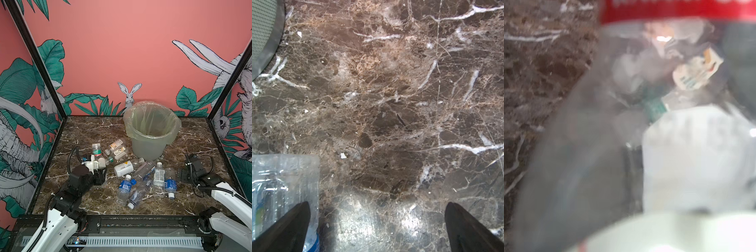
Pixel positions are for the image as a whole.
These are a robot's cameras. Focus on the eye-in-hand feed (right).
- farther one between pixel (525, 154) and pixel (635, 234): Pixel (525, 154).
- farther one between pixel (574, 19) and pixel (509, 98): Pixel (574, 19).
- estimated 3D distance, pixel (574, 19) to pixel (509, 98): 13.1 centimetres.
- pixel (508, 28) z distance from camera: 30.8 centimetres.
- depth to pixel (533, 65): 29.2 centimetres.
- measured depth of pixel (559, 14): 32.9 centimetres.
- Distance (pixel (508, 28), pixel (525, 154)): 15.0 centimetres.
